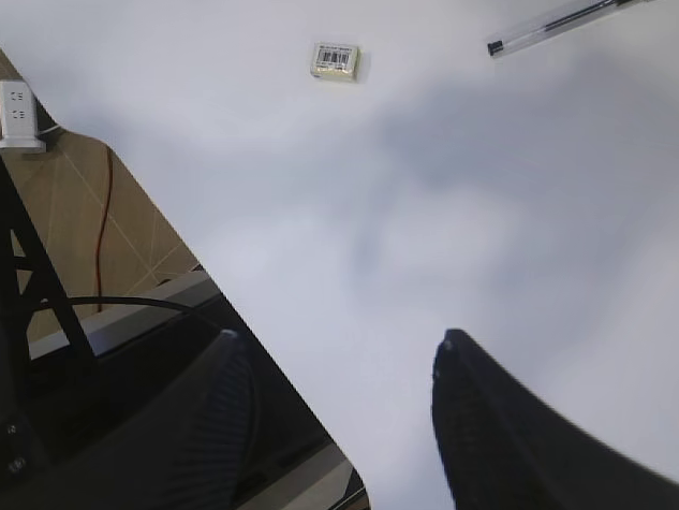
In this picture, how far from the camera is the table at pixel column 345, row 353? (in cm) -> It's about 37.1 centimetres away.
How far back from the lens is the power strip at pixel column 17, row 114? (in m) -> Estimated at 1.405 metres.
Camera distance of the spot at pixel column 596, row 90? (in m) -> 0.339 metres or so.
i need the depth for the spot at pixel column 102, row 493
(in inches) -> 2.5 inches from the camera.
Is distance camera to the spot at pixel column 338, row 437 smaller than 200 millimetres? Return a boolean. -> false
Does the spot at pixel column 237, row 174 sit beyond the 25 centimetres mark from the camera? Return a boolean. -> true
